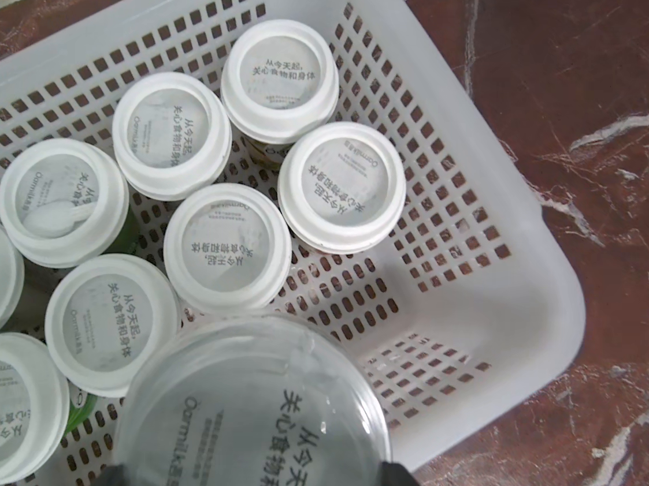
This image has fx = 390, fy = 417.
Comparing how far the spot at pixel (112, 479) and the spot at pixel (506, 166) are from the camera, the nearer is the spot at pixel (112, 479).
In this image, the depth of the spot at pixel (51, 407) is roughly 17 centimetres.
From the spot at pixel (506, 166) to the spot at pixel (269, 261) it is 13 centimetres.
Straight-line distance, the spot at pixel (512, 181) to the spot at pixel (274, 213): 12 centimetres.
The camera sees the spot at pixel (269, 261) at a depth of 21 centimetres.
